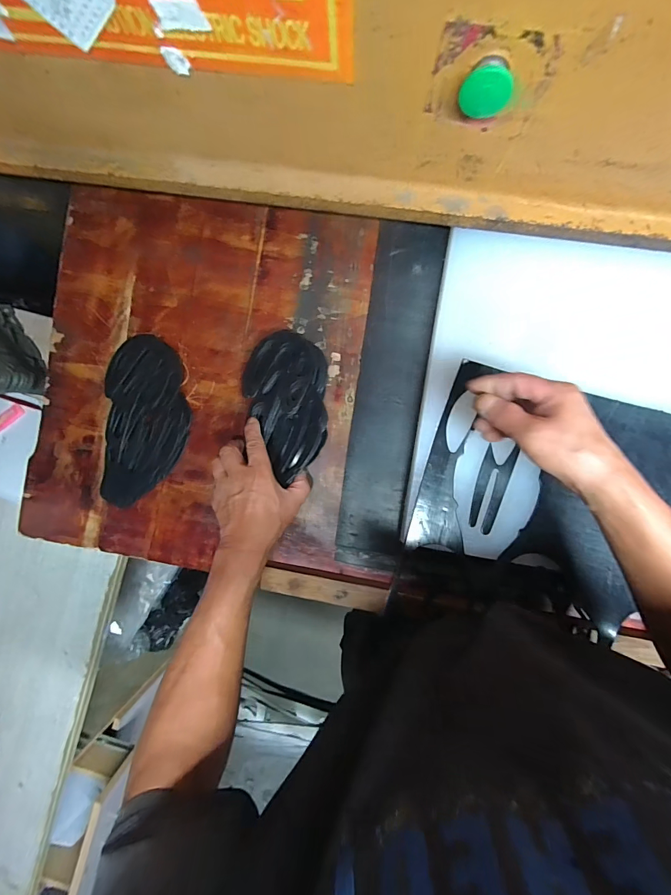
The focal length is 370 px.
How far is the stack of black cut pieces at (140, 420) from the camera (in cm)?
52.0
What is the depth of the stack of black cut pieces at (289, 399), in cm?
49.6
